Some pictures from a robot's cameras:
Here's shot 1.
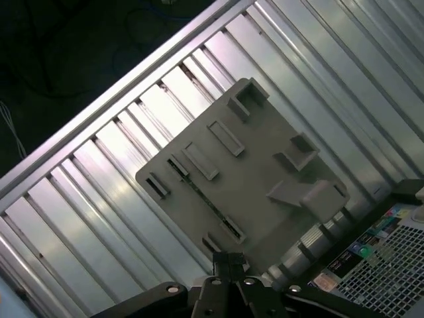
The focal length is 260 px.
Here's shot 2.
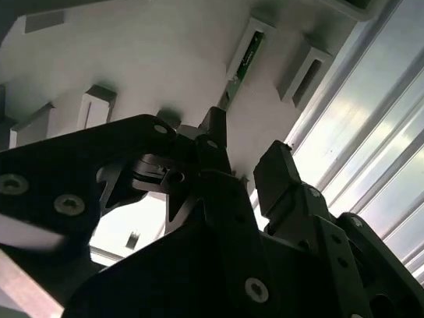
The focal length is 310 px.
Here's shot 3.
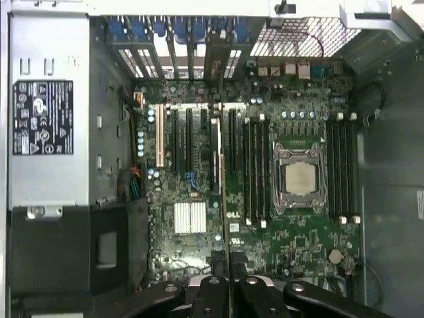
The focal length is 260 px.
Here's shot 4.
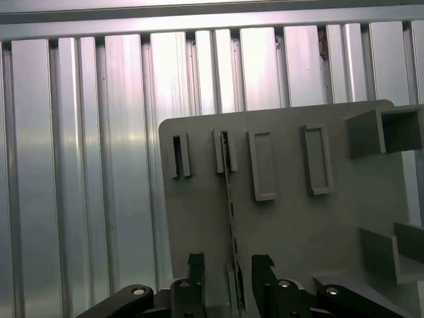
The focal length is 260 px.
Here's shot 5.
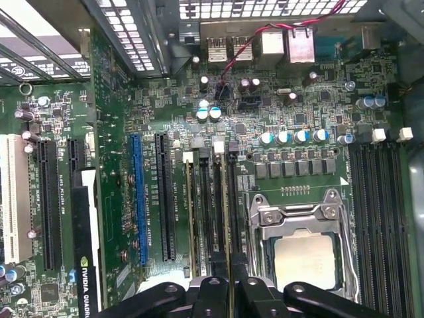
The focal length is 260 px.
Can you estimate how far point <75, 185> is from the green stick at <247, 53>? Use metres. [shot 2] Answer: 0.128 meters.
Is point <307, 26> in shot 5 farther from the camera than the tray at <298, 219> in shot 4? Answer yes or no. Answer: No.
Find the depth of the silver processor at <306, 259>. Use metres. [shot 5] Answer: 0.187 meters.
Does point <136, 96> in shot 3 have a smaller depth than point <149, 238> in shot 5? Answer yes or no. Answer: No.
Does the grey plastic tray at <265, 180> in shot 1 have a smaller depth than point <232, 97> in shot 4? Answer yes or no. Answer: No.
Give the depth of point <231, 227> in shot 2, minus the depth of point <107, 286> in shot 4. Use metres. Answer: -0.141 meters.
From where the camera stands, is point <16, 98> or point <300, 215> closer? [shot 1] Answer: Point <300, 215>.
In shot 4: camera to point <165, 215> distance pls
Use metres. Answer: 0.224 meters.
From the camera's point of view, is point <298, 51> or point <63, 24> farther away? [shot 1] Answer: Point <63, 24>.
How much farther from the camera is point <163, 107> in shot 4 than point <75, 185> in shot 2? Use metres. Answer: 0.151 meters.
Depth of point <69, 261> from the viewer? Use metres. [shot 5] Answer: 0.186 meters.
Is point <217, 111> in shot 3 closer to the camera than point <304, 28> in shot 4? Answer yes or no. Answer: No.
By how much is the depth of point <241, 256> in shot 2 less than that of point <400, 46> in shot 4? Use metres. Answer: 0.166 meters.
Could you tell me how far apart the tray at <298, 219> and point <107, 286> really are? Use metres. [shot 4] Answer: 0.171 meters.
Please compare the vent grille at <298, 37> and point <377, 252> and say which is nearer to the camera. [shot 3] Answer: The vent grille at <298, 37>.
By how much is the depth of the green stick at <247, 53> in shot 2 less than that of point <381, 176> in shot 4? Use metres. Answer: 0.052 meters.
